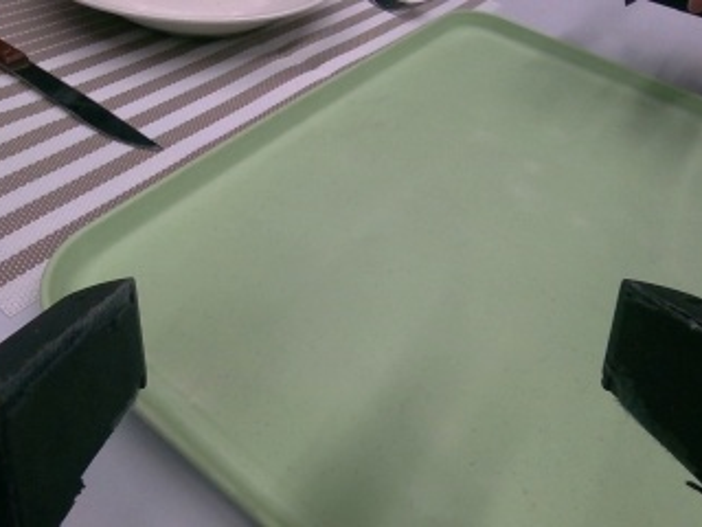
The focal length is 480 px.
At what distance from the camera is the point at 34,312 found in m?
0.17

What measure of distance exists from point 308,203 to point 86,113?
0.13 meters

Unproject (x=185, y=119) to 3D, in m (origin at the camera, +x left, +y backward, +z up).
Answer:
(0.092, -0.259, 0.079)

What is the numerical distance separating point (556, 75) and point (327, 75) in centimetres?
16.9

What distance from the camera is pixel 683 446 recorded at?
0.07m

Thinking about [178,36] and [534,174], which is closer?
[534,174]

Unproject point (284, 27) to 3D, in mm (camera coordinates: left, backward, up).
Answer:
(49, -344, 172)

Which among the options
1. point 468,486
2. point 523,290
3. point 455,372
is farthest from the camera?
point 523,290

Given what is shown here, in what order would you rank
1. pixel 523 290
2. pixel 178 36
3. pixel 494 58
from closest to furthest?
pixel 523 290 < pixel 178 36 < pixel 494 58

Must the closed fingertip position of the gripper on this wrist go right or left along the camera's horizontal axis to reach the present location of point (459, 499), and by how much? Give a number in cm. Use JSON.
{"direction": "right", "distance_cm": 2.9}

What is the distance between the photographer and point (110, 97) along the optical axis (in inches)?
10.28

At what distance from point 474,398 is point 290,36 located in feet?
0.92

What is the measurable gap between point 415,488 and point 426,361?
4.7 centimetres

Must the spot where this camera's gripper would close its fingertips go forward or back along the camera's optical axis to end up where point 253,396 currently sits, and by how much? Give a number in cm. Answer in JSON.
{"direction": "forward", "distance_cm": 4.9}

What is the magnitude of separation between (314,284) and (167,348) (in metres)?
0.06

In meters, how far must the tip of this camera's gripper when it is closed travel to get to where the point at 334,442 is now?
0.07

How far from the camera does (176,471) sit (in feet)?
0.47

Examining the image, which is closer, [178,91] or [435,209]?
[435,209]

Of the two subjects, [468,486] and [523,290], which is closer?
[468,486]

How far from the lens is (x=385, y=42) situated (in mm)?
350

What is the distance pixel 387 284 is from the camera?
0.20 m

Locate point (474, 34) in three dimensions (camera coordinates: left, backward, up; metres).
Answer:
(-0.096, -0.374, 0.179)

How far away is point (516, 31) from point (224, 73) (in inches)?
9.09

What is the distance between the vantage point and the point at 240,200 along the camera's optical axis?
0.22m

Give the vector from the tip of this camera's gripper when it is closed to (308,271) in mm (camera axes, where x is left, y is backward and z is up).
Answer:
(23, -88, 4)

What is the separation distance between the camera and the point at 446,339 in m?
0.19

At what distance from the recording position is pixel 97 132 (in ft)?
0.79
